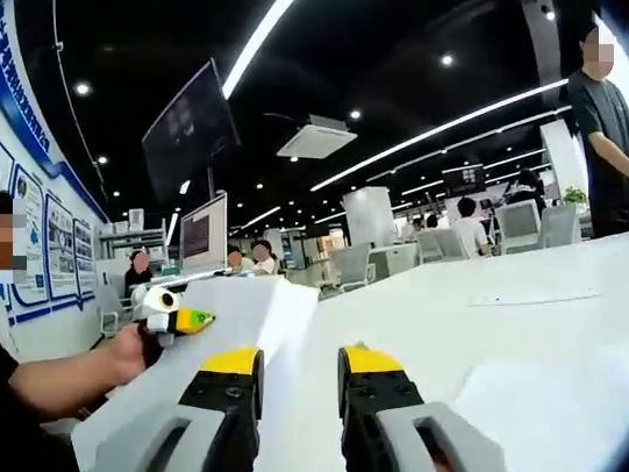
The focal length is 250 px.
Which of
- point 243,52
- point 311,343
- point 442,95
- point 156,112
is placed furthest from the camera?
point 442,95

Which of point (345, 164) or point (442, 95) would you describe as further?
point (345, 164)

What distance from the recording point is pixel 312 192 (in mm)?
5442

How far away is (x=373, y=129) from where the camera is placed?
150.93 inches

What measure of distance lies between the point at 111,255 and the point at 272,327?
19.540 ft

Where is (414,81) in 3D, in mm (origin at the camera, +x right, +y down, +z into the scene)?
(1379, -2073, 2635)

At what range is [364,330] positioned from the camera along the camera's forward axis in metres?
0.409

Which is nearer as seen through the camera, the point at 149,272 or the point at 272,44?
the point at 272,44

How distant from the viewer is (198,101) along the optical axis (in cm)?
67.1

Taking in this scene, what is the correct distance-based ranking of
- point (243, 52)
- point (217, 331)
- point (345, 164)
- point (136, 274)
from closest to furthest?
point (217, 331), point (243, 52), point (136, 274), point (345, 164)

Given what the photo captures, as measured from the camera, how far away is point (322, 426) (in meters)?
0.167

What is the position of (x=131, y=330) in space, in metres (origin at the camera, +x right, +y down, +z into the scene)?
(-0.259, 0.136, 0.260)

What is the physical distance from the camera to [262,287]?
0.247 m

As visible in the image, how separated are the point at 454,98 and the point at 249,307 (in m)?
4.219

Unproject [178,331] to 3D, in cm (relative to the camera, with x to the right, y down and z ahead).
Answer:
(-16.3, 11.6, 24.7)

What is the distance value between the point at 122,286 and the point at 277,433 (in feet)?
12.366

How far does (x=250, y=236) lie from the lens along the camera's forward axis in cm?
561.9

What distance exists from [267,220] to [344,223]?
1768 mm

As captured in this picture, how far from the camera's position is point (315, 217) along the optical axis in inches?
217.83

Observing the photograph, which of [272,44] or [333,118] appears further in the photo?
[333,118]

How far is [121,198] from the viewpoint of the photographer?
3.921 metres

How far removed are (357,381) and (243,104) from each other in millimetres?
3200

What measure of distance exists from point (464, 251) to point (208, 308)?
7.719 ft
